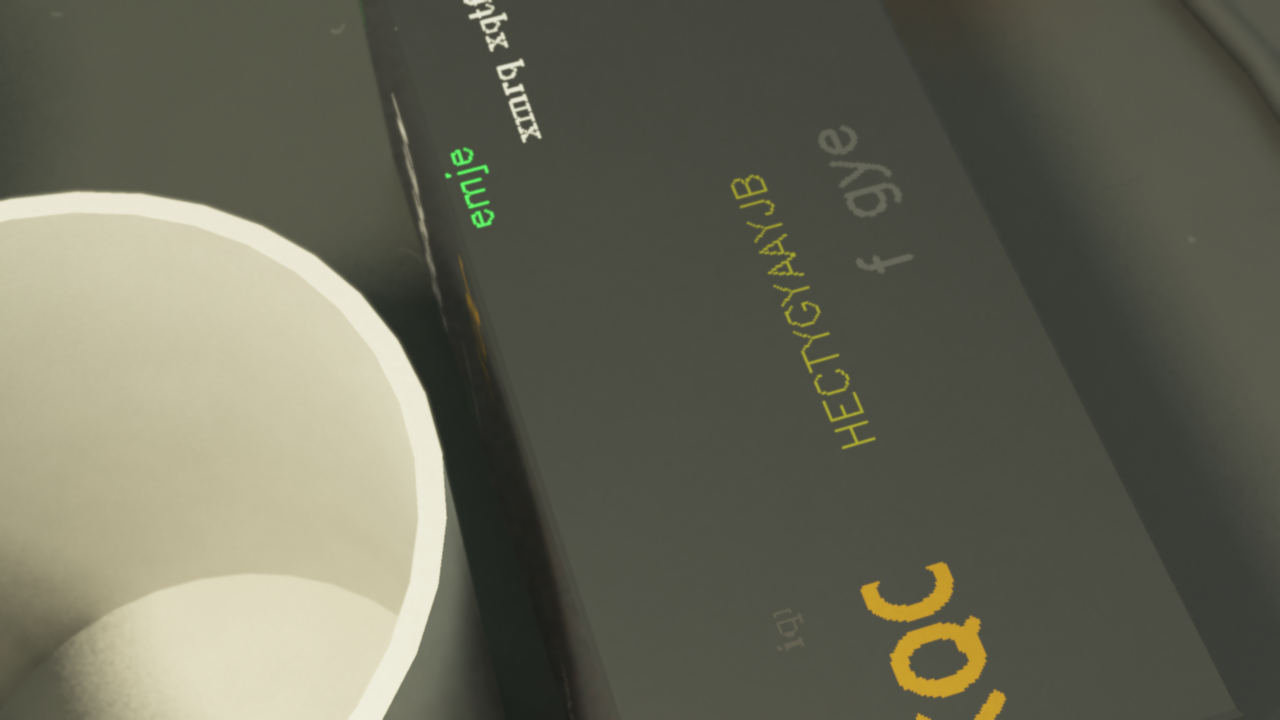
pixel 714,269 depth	9 inches
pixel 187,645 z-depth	12 inches
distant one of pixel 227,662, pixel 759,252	pixel 227,662
